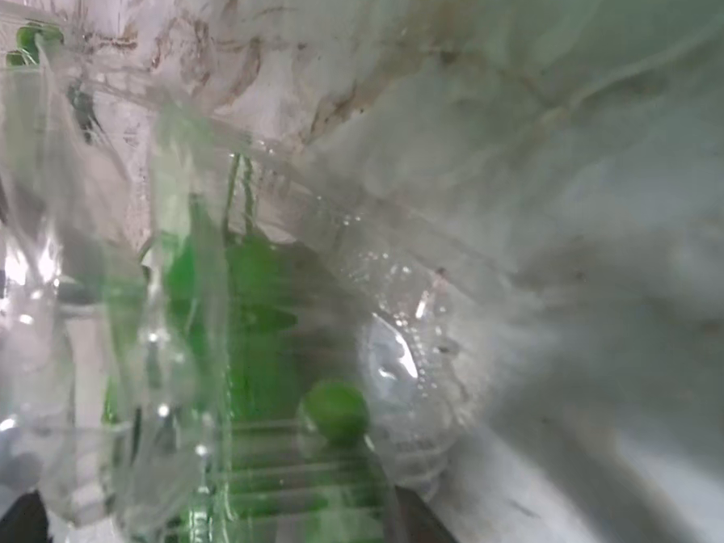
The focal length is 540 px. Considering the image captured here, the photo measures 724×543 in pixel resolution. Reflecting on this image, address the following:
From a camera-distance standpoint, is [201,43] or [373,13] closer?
[373,13]

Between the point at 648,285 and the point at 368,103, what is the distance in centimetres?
6.5

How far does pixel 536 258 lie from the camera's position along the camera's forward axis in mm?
109

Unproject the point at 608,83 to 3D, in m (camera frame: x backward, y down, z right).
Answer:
(-0.097, -0.029, 0.037)

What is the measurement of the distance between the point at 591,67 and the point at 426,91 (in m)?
0.032

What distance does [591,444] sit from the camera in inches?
4.22

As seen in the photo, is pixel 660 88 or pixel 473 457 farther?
pixel 473 457

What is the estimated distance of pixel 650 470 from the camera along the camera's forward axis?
0.334 ft

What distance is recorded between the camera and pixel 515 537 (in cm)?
11.9

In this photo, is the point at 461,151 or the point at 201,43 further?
the point at 201,43

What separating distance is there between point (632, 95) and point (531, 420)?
55 millimetres

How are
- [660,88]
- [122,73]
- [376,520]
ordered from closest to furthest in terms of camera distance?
[660,88]
[376,520]
[122,73]

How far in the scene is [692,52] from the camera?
0.294 feet

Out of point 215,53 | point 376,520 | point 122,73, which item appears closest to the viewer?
point 376,520

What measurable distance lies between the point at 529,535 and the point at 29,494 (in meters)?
0.091

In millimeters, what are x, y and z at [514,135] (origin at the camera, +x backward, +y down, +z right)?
(-109, -24, 26)

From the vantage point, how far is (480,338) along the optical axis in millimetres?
119

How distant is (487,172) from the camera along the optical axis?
11.3 centimetres

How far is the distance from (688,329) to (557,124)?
3.5cm

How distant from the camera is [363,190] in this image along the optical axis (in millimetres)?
136

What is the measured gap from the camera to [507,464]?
11.8 cm

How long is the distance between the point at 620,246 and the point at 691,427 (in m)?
0.026

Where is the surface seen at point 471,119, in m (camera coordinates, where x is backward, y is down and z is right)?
(-0.114, -0.028, 0.020)
